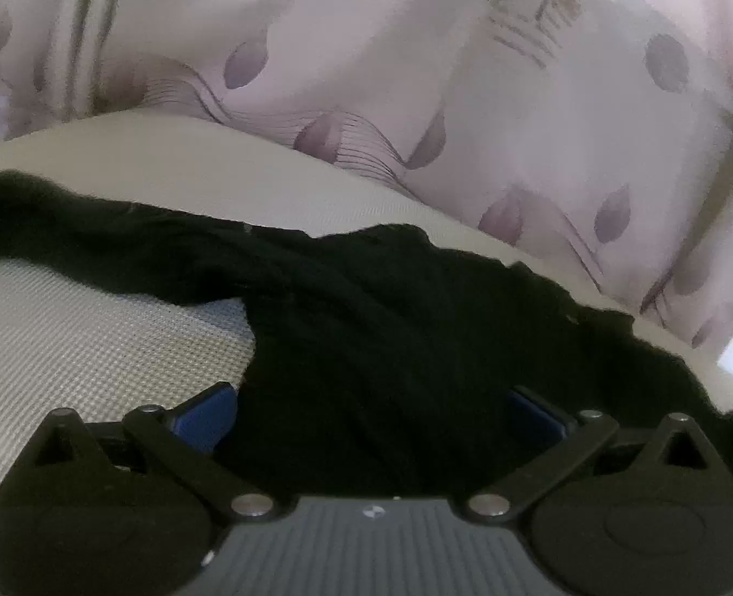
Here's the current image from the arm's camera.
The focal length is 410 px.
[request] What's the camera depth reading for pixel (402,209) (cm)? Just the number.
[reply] 45.7
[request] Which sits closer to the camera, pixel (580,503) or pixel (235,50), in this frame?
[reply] pixel (580,503)
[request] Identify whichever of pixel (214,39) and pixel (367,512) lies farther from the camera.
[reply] pixel (214,39)
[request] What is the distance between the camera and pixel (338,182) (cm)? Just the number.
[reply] 45.1
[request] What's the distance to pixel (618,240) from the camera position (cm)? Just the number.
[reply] 49.0
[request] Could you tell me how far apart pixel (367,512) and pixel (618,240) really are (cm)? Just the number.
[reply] 56.4
